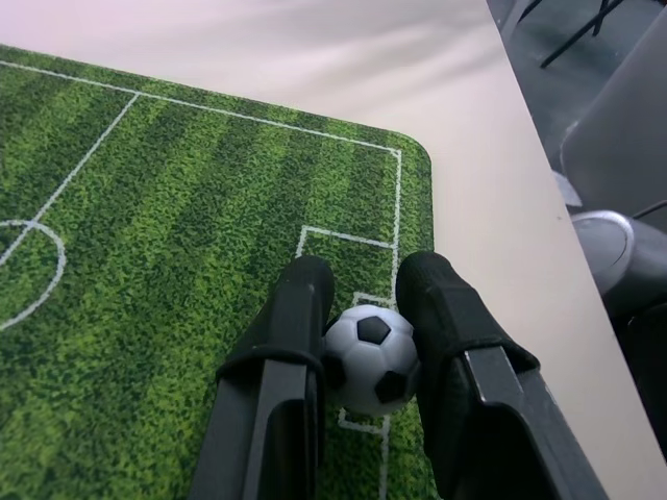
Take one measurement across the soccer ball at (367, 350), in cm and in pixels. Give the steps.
Actual size ~ 2.2 cm
Opposite edges: (359, 307), (381, 415)
Size in pixels = sqrt((381 - 359)**2 + (415 - 307)**2) = 110 px
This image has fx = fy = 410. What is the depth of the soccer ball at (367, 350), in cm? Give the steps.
Distance from the camera = focal length * actual size / size in pixels = 410 * 2.2 / 110 = 8.2 cm
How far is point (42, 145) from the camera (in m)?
0.140
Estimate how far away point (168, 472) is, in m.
0.087
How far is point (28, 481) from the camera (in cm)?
8.3
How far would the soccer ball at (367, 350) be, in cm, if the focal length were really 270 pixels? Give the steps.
Distance from the camera = focal length * actual size / size in pixels = 270 * 2.2 / 110 = 5.4 cm
